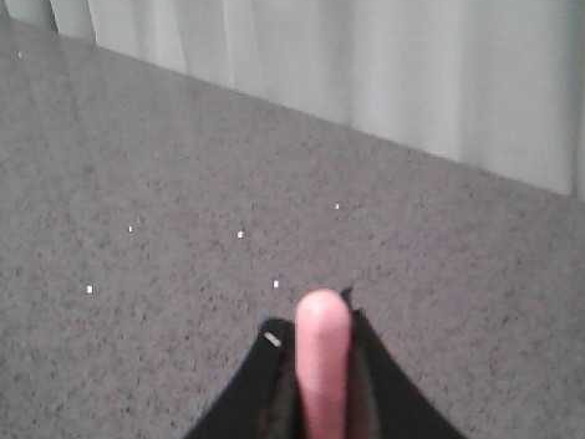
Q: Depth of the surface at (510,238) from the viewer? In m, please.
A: About 0.529 m.
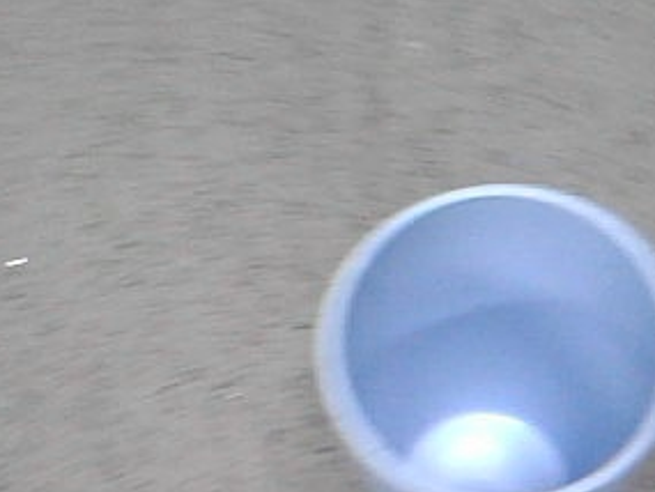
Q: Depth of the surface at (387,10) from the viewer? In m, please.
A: About 0.438 m.
